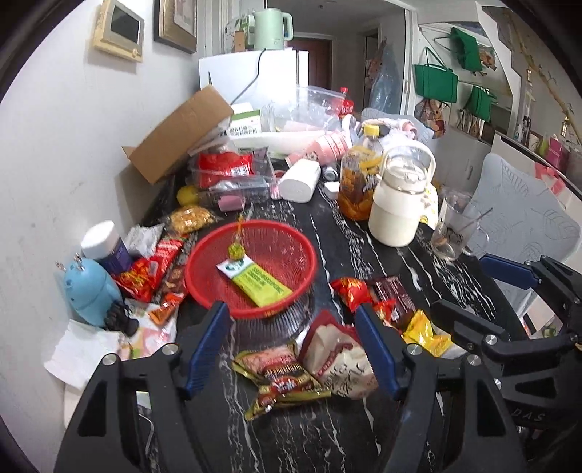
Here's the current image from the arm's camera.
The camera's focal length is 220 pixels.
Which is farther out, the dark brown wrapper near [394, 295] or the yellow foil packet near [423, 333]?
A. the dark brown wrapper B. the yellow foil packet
A
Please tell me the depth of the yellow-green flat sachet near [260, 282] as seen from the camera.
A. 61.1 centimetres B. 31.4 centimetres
B
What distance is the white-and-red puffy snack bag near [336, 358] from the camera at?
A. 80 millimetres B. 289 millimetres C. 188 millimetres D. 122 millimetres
C
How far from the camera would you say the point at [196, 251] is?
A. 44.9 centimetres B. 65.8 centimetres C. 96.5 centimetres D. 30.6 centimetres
D
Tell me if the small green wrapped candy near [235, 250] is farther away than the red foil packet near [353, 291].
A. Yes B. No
A
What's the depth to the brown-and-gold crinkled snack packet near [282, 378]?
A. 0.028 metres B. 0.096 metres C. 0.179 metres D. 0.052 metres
C
